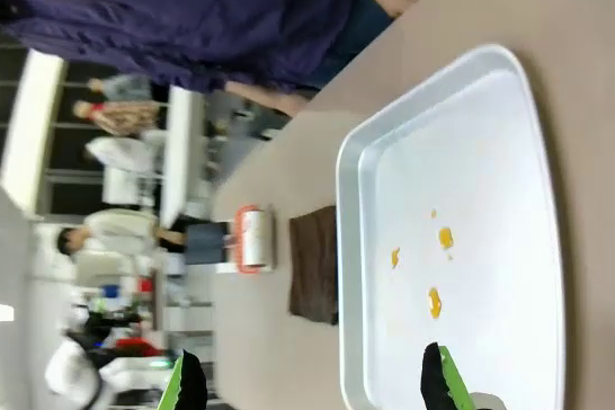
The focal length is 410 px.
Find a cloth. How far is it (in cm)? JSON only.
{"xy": [312, 233], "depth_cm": 62.7}
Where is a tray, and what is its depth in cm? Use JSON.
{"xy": [449, 158], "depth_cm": 38.3}
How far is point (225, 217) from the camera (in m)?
1.11
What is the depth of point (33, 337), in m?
4.36
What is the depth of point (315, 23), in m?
0.62
